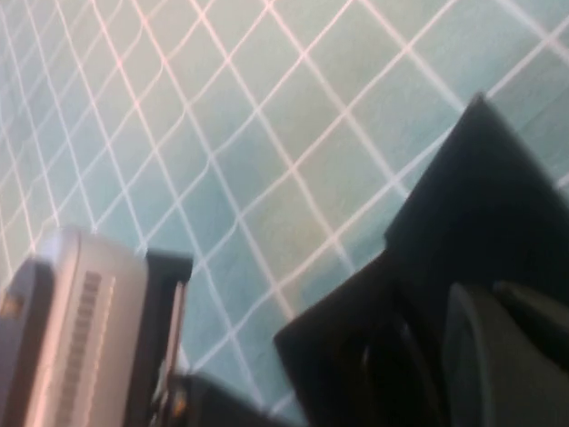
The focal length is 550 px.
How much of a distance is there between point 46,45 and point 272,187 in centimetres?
36.2

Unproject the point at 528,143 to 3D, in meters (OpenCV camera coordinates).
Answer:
(0.105, -0.030, 0.241)

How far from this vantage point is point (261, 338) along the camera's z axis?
30.6 centimetres

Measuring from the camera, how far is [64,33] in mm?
544

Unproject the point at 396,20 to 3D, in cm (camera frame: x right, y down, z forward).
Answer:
(6.1, -10.4, 30.3)

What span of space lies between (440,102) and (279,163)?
0.102 m

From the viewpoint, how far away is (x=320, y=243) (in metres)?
0.297

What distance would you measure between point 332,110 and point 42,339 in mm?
221

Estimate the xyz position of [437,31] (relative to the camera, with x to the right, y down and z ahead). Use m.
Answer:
(0.078, -0.092, 0.284)

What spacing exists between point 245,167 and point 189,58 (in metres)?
0.119

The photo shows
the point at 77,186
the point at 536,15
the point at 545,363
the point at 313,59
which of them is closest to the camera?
the point at 545,363

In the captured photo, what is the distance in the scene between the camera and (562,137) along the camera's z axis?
0.763 ft

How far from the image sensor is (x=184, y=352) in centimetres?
33.9

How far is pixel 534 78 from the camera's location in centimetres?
24.6

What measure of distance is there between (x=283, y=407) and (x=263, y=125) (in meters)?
0.169

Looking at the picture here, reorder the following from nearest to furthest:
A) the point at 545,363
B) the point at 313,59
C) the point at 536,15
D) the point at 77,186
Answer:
the point at 545,363, the point at 536,15, the point at 313,59, the point at 77,186

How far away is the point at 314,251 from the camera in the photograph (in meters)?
0.299

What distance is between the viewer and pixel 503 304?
10.3 centimetres

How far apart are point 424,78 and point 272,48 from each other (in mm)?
118

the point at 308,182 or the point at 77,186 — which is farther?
the point at 77,186

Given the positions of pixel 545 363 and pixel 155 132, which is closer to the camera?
pixel 545 363

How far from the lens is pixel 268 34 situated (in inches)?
14.44

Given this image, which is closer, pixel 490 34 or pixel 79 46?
pixel 490 34
